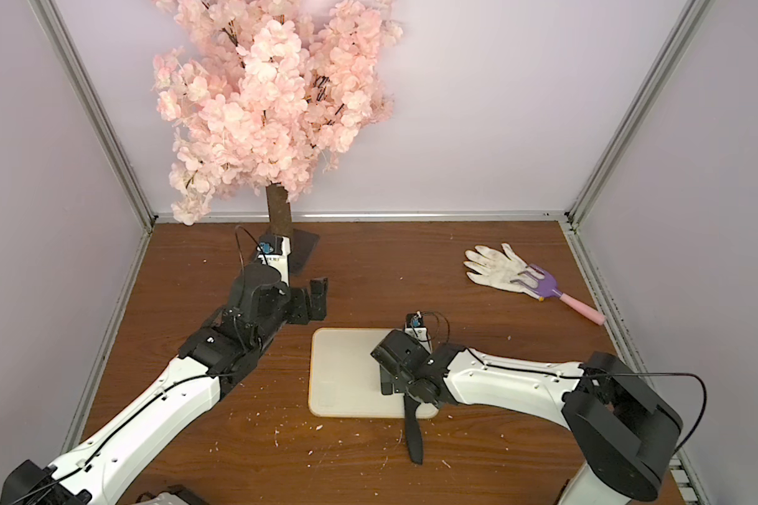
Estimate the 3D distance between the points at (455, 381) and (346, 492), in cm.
34.5
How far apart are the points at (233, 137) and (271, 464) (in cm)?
58.6
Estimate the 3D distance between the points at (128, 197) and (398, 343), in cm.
84.6
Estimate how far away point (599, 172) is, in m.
1.12
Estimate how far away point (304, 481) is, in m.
0.82
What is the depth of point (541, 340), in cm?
100.3
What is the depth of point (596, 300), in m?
1.08
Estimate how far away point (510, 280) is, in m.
1.10
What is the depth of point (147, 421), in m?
0.48
